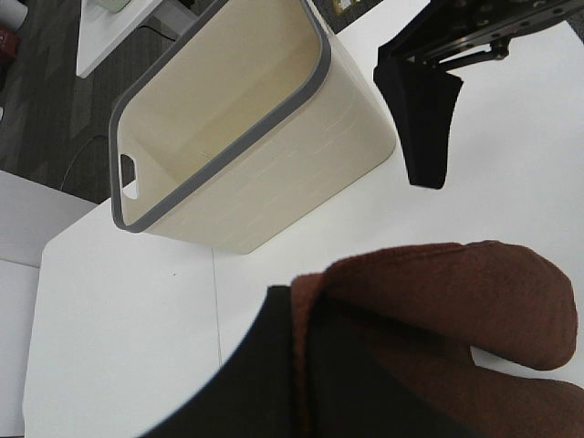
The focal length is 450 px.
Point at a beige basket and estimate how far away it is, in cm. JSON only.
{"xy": [254, 88], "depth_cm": 75.0}
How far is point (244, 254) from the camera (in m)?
0.715
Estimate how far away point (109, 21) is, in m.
1.418
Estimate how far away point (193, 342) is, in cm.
72.6
